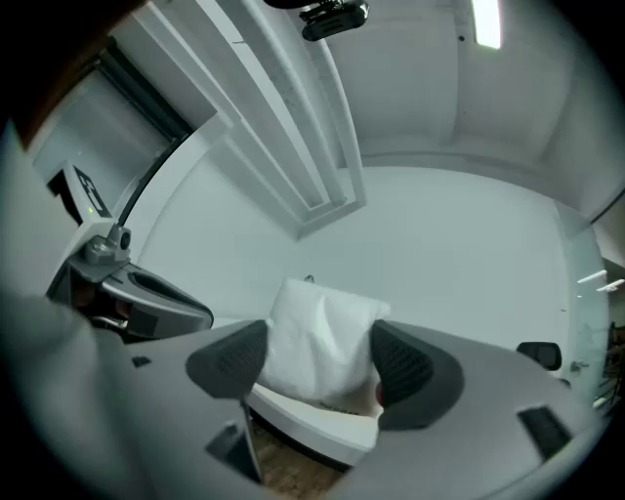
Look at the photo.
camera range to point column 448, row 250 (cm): 76
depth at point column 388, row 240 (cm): 96
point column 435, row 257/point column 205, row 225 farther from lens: point column 435, row 257
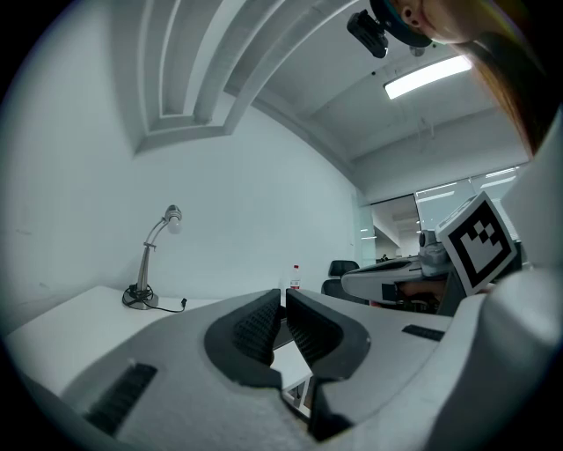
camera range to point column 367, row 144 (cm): 232
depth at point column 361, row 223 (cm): 204
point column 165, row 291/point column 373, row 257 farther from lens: point column 373, row 257
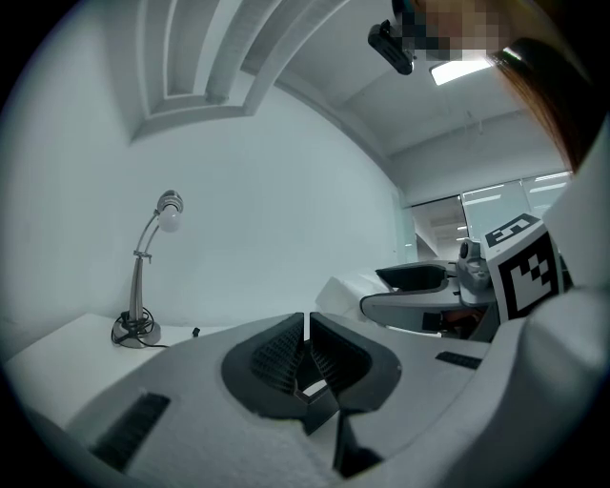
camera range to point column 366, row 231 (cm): 120
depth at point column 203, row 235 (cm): 49
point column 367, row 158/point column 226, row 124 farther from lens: point column 367, row 158
